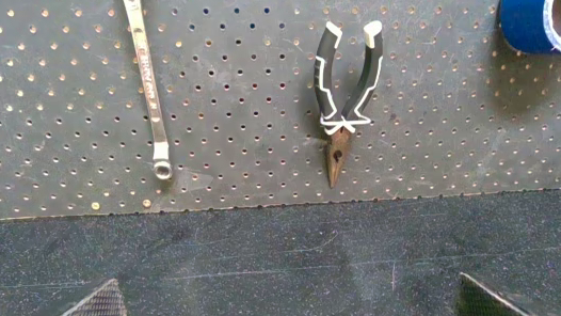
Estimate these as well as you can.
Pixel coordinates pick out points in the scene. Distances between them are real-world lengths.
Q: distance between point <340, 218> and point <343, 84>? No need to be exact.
Approximately 135 mm
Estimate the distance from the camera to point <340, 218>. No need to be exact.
Approximately 358 mm
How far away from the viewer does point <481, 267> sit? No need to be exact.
Approximately 300 mm
